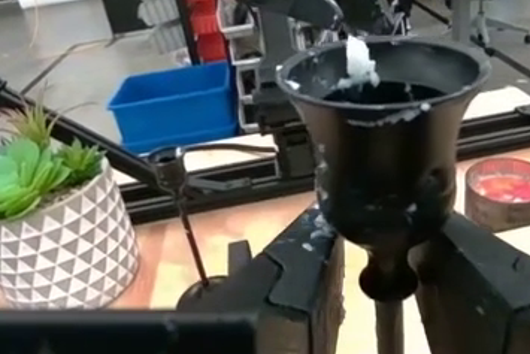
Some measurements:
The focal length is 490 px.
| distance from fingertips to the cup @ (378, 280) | 2.1 cm |
